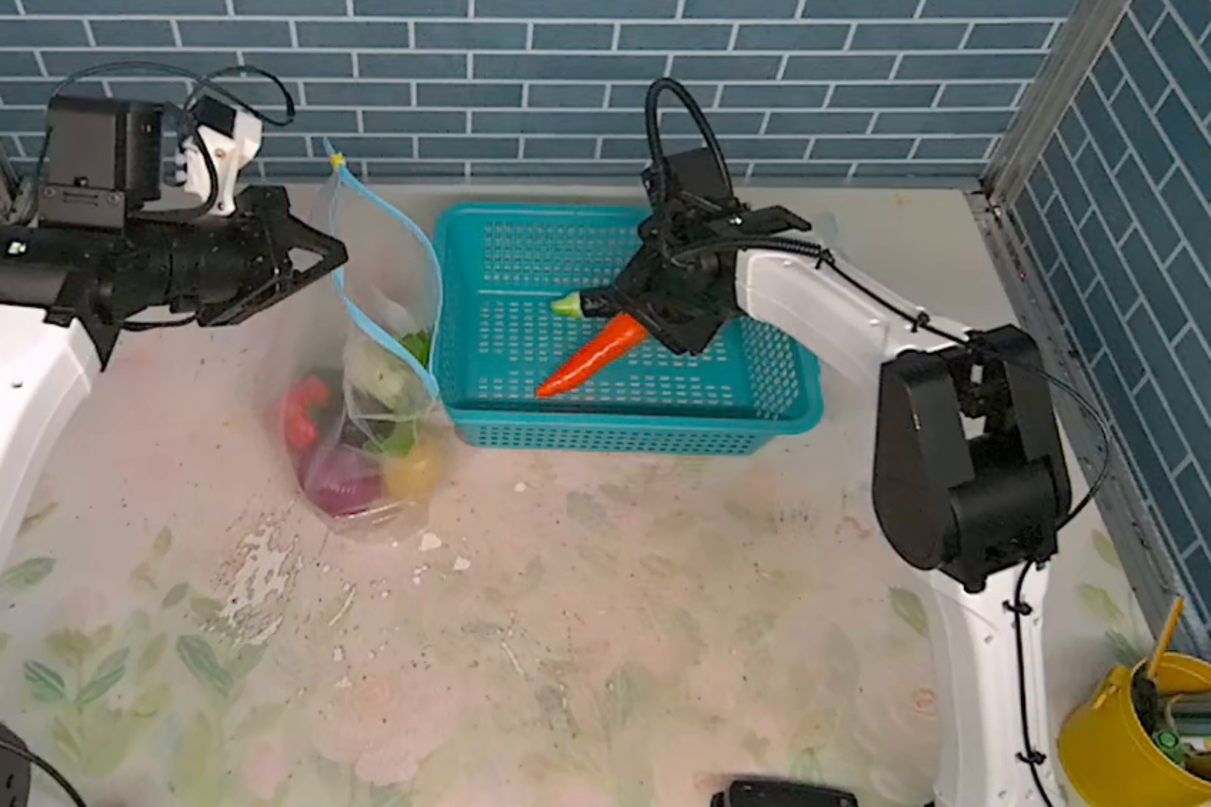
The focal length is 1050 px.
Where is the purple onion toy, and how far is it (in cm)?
(342, 480), 91.8 cm
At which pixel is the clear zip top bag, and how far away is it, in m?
(379, 446), 0.838 m
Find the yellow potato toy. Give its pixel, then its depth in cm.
(419, 467), 91.2 cm
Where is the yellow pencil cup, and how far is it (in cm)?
(1121, 759), 74.3 cm
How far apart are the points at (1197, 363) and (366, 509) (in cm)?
75.9
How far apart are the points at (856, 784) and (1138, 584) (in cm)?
34.8
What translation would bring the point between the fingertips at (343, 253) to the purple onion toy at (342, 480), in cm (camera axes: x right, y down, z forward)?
-1.9, 19.5, 15.5
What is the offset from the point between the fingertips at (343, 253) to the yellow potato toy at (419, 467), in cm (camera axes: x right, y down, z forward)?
4.9, 18.2, 14.9
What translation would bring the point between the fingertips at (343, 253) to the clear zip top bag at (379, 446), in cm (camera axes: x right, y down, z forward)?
2.0, 15.2, 7.5
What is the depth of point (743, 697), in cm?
86.7
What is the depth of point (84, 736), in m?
0.84
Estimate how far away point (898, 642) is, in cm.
89.9
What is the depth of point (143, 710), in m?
0.86
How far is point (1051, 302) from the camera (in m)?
1.19
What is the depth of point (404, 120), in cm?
120.3
